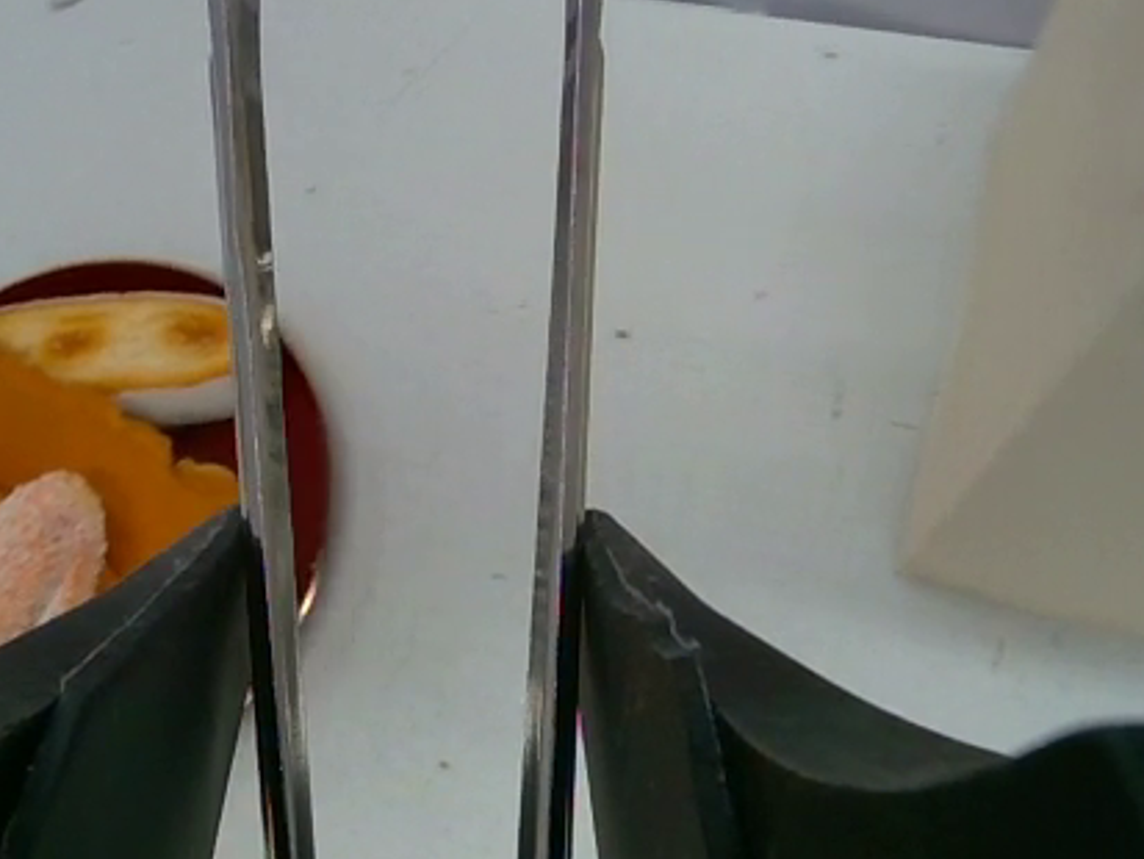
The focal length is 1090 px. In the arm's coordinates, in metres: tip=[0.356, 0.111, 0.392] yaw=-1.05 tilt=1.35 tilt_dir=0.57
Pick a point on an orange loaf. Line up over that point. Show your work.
Orange loaf: at (26, 422)
Going straight down, the gripper lands at: (624, 814)
Offset right in the picture ≈ -0.272 m
Offset up in the picture ≈ 0.175 m
Picture right, in the arm's axes = (cos(yaw), sin(yaw)) = (cos(-1.05), sin(-1.05)) = (0.498, -0.867)
Picture up, in the arm's axes = (-sin(yaw), cos(yaw)) = (0.867, 0.498)
Move = offset right * picture right + offset up * picture up = -0.272 * (0.498, -0.867) + 0.175 * (0.867, 0.498) = (0.016, 0.323) m
Target = tip + move = (0.356, 0.111) + (0.016, 0.323) = (0.372, 0.434) m
Distance to move = sqrt(0.016^2 + 0.323^2) = 0.323 m
Lined up before the move (within 0.02 m)? 0.323 >= 0.02, so no
